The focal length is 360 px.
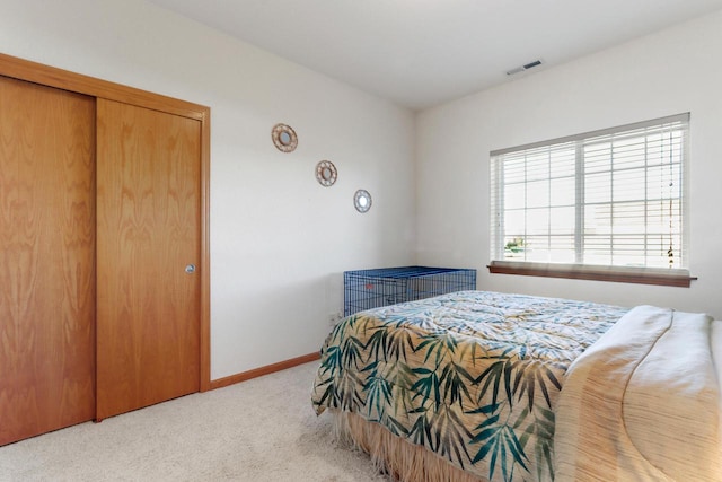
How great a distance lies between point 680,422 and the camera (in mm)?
908

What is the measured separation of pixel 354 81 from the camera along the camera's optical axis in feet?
11.5

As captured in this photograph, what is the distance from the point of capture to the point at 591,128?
9.70 feet

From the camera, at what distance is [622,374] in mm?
1061

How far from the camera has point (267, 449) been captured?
6.14 feet

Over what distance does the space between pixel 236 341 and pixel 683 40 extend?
3.95 metres

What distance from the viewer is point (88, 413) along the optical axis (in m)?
2.18

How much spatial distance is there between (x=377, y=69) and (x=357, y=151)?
0.80 m

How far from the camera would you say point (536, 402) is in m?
1.17

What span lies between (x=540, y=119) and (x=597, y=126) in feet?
1.56

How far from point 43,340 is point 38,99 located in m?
1.36

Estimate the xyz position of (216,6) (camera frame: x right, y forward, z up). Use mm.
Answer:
(-955, 2354, 1546)

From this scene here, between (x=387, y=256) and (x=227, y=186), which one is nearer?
(x=227, y=186)

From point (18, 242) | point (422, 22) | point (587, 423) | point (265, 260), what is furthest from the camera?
point (265, 260)

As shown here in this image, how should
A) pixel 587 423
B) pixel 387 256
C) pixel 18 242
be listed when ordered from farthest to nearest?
pixel 387 256 > pixel 18 242 > pixel 587 423

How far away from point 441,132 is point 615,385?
3.42m

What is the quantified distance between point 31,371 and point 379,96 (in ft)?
11.8

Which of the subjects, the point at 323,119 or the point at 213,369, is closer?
the point at 213,369

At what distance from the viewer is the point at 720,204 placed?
2418 millimetres

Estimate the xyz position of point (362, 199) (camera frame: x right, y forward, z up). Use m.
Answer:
(0.02, 3.71, 0.43)

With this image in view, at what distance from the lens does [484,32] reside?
8.58ft

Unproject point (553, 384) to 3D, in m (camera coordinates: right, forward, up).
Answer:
(0.62, 1.16, -0.46)

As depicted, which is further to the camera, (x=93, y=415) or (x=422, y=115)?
(x=422, y=115)
